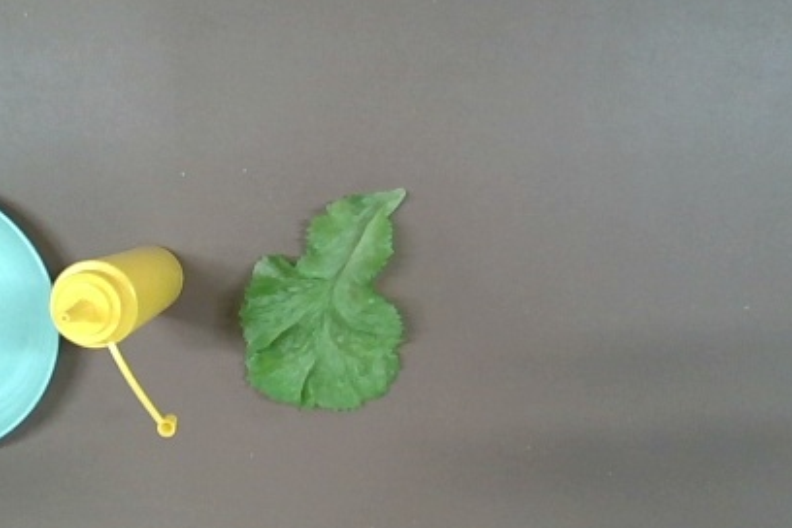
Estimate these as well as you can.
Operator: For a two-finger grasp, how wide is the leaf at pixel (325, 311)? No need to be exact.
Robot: around 10 cm
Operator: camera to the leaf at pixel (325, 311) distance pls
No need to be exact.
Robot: around 53 cm
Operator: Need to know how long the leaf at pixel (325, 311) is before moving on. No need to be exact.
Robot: around 14 cm
